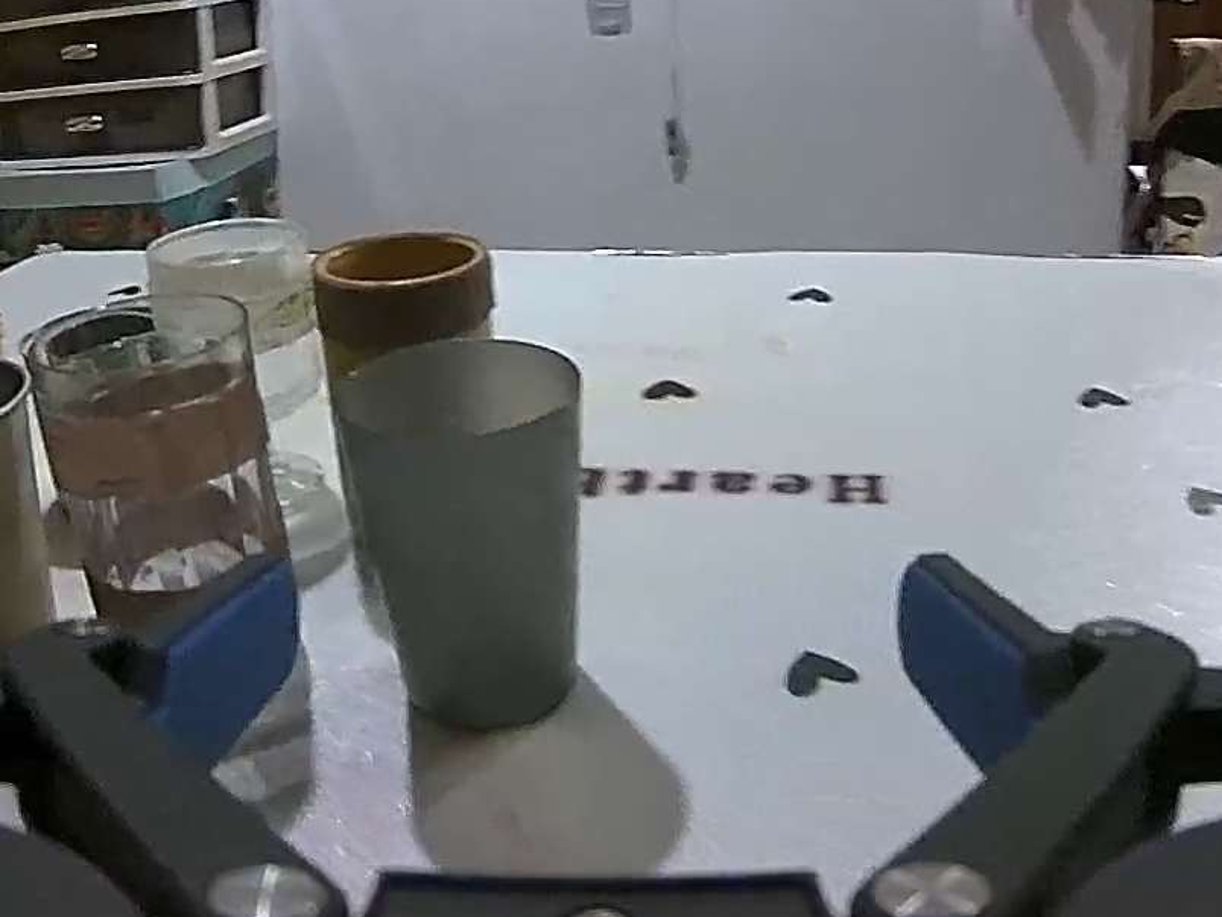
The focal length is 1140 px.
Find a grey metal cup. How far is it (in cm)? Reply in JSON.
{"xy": [461, 440], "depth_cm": 30.6}
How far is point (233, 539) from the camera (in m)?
0.346
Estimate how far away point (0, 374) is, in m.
0.380
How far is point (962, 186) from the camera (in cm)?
135.8
